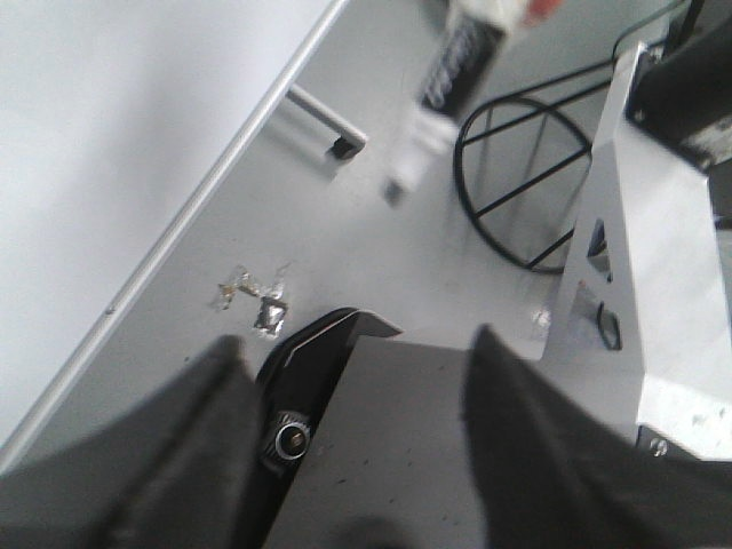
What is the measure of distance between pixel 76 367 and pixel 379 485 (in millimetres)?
445

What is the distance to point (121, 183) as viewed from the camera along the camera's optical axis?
31.5 cm

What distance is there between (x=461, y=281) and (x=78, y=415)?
80.2 centimetres

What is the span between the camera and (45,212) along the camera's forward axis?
10.77 inches

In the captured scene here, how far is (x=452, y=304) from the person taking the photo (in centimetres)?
126.0

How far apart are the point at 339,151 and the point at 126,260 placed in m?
0.92

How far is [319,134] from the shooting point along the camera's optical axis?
123.7cm

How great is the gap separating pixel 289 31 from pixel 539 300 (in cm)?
109.6

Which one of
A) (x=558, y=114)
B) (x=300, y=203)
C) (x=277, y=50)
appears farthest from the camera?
(x=558, y=114)

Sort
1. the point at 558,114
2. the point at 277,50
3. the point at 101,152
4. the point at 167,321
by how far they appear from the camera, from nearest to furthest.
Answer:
1. the point at 101,152
2. the point at 277,50
3. the point at 167,321
4. the point at 558,114

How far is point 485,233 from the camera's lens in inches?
53.20

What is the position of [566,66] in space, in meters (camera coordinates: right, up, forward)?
(0.583, 0.532, 1.650)

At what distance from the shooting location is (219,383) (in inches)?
3.50

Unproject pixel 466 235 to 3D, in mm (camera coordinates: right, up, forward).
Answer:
(235, 33, 1329)

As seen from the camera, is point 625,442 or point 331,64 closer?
point 625,442

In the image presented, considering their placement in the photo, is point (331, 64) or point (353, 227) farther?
point (331, 64)

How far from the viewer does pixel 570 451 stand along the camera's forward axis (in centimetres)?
8.0

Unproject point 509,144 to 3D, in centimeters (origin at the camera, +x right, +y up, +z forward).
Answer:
(37.3, 27.3, 147.0)

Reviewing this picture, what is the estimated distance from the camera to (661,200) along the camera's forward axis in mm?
463

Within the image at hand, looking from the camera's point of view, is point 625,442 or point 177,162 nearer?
point 625,442

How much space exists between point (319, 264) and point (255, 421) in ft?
3.43

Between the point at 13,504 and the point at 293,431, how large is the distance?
818 mm

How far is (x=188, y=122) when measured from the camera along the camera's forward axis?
351 millimetres
